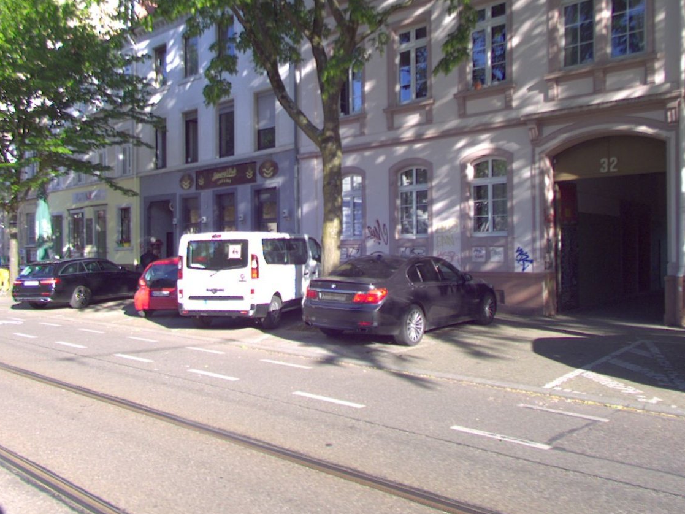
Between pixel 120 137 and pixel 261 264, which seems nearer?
pixel 261 264

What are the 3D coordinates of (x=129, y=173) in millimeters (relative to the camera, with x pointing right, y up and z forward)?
(-9357, 3549, 26253)

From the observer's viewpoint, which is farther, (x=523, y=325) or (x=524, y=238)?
(x=524, y=238)

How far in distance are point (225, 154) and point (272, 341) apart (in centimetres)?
1276

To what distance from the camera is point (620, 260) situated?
60.4 feet

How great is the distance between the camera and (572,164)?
1428 cm

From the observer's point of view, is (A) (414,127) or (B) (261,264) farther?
(A) (414,127)

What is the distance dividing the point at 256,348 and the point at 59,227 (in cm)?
2421

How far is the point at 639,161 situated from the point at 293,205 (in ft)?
32.5

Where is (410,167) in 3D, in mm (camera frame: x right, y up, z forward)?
(1810, 2344, 16485)

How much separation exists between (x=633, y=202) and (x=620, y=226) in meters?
1.52

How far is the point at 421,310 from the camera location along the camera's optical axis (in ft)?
34.9

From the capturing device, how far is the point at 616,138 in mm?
13670

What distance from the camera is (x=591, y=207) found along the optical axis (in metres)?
16.5

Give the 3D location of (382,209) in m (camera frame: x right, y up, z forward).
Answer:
(1.10, 1.29, 17.04)

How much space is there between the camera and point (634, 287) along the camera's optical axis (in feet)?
64.8

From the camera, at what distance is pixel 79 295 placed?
18056mm

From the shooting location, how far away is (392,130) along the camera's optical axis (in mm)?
16827

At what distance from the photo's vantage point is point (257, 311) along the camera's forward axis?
11725 millimetres

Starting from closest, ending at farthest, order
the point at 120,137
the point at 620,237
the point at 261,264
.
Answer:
the point at 261,264
the point at 620,237
the point at 120,137

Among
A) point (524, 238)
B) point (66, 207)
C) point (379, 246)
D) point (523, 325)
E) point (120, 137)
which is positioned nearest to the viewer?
point (523, 325)

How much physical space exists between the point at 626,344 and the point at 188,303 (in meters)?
8.02

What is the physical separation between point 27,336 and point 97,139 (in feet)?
40.4
